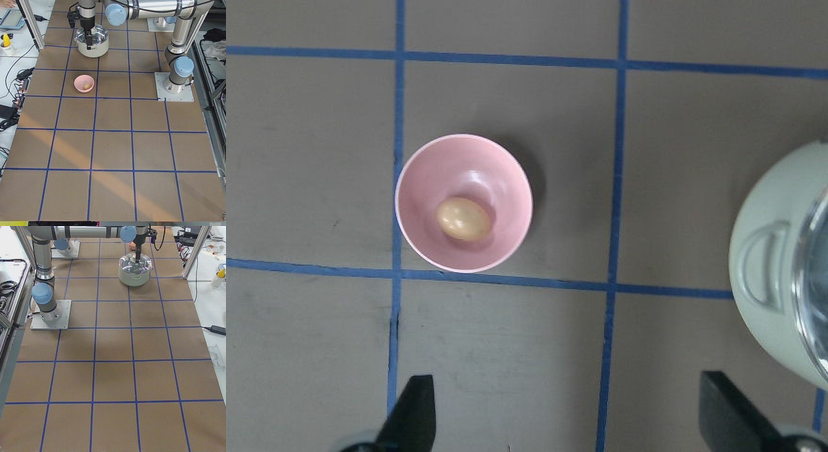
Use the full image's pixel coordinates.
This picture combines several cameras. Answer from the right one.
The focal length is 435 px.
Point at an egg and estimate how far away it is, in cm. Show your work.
Position in the image: (462, 216)
Endpoints: (454, 237), (472, 201)
Span in the image = sqrt((472 - 454)^2 + (237 - 201)^2) = 40 px
Real span: about 4.3 cm
Depth = focal length * real span / span in the image = 435 * 4.3 / 40 = 46.8 cm
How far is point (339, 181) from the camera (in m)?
0.485
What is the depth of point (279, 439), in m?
0.504
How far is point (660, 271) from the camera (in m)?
0.480
